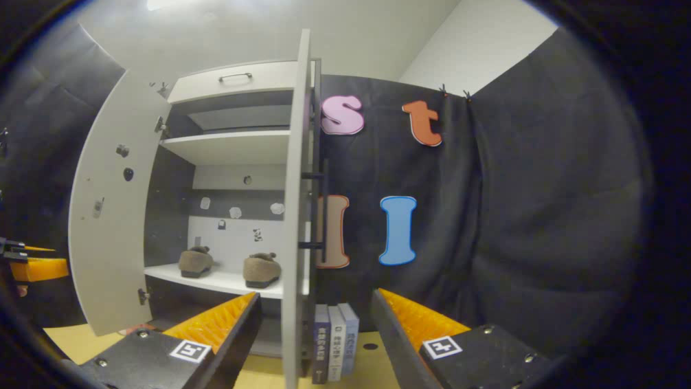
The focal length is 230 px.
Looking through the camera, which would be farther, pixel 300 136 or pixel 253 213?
pixel 253 213

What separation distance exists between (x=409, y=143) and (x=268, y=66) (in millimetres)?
678

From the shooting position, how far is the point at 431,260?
0.868m

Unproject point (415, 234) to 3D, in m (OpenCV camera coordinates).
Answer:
(0.296, 0.186, 0.878)

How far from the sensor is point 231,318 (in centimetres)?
9.2

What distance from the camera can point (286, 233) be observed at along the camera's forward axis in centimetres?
23.2

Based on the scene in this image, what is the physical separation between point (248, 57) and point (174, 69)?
76.8cm

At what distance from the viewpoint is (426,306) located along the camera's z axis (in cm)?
83.8

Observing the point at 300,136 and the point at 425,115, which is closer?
the point at 300,136

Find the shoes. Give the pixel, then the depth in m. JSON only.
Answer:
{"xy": [195, 262], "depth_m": 0.474}

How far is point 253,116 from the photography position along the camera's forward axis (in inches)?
27.99

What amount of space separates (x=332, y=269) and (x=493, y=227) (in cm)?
74.6

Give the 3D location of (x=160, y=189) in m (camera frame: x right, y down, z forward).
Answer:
(-0.587, -0.027, 0.522)

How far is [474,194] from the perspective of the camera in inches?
36.68

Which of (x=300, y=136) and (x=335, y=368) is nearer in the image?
(x=300, y=136)

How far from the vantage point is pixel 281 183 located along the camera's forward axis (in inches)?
30.91

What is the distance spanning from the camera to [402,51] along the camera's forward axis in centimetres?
169.2

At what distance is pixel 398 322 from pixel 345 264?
0.762 meters
